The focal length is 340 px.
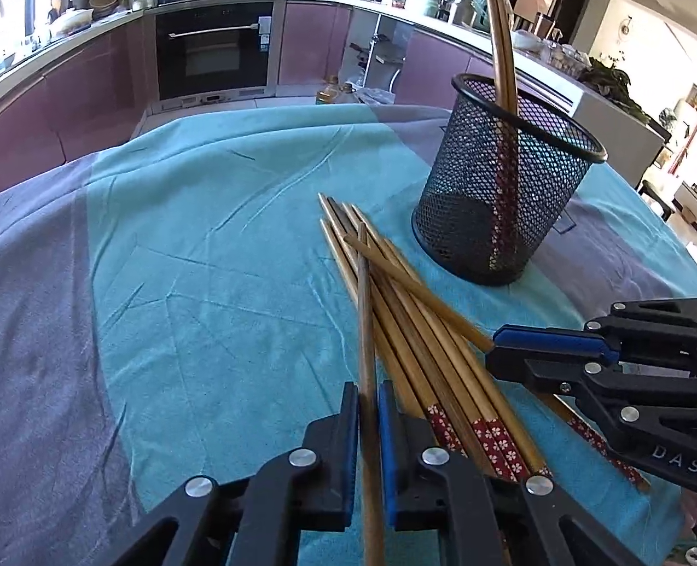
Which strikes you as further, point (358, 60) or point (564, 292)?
point (358, 60)

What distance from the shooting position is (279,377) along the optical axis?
0.128 meters

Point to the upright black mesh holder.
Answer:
(504,193)

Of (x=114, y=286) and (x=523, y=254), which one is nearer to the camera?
(x=114, y=286)

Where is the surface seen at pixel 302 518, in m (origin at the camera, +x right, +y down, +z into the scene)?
(-0.011, 0.053, 0.062)

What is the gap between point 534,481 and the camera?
0.195 feet

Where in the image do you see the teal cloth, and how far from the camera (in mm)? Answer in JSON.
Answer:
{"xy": [198, 227], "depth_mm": 174}

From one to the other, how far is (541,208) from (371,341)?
0.343 ft

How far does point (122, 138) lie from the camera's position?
1.306 metres

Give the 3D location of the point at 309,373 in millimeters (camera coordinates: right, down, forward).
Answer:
(-16, 36, 132)

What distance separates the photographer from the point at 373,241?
0.591 ft

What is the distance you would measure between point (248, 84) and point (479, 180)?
2.297m

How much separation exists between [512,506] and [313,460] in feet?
0.165

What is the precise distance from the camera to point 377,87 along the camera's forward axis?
1.495 m

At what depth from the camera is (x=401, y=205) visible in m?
0.211

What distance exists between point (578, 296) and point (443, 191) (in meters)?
0.118

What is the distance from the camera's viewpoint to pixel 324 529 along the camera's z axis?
0.205ft

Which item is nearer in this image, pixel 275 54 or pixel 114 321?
pixel 114 321

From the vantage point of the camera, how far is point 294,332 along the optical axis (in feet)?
0.468
